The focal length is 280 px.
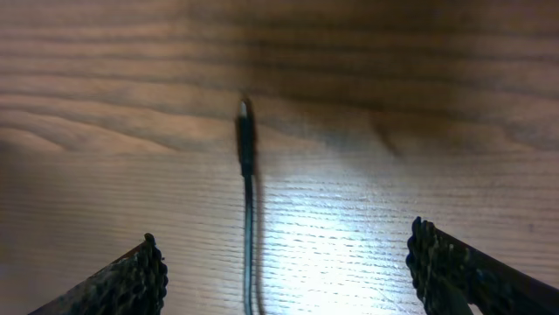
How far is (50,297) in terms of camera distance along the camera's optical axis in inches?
7.76

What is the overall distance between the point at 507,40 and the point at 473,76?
1.8 cm

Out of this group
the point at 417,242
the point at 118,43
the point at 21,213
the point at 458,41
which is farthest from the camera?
the point at 21,213

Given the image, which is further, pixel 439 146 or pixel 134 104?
pixel 134 104

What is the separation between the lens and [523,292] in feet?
0.18

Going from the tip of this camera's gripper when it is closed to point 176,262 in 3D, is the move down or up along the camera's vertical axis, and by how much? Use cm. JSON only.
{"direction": "down", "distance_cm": 2.9}

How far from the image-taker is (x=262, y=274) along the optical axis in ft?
0.53

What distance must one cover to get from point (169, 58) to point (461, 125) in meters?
0.15

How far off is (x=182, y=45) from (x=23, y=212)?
0.524ft

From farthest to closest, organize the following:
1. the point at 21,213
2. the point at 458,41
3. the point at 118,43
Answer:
the point at 21,213 → the point at 118,43 → the point at 458,41

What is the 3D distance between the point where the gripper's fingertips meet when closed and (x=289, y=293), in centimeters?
7.9

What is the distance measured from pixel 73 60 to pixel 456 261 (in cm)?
20.4

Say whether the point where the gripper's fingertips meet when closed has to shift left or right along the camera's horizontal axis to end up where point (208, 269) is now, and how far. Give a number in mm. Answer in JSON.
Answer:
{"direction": "left", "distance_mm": 41}

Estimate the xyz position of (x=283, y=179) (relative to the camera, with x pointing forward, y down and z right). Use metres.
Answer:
(0.150, 0.012, 0.003)

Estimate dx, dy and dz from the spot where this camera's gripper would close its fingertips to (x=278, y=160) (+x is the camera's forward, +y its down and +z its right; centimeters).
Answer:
(5.4, -3.3, 0.1)

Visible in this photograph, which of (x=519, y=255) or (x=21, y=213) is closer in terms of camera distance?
(x=519, y=255)

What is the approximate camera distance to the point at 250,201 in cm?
15.5

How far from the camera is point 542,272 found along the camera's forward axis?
132 mm

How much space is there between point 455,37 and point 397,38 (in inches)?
0.95

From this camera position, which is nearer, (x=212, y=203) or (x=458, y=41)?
(x=458, y=41)

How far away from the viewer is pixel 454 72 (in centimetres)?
12.6

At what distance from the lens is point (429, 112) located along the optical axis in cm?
13.0

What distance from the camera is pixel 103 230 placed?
0.18 meters

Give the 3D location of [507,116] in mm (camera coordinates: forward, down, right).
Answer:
(124, -17, 102)

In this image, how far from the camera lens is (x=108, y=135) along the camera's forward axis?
6.53 inches

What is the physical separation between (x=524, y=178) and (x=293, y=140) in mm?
107

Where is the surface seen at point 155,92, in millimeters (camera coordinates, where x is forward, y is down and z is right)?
(155, -35, -67)
